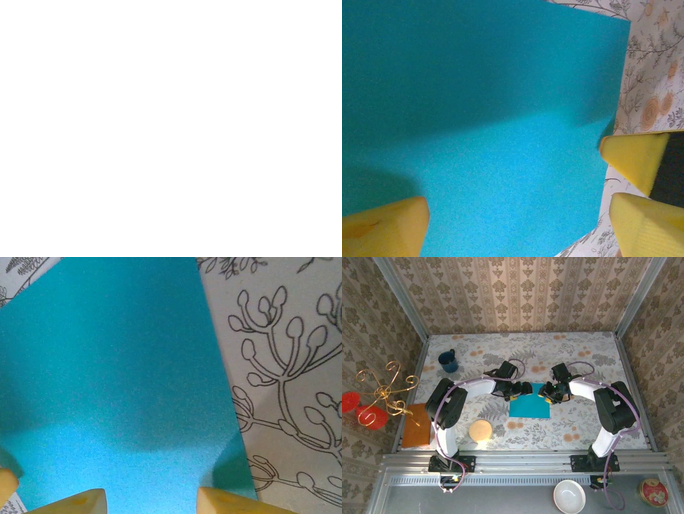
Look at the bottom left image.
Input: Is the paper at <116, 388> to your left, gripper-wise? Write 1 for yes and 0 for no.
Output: 1
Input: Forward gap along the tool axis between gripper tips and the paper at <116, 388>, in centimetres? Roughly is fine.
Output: 2cm
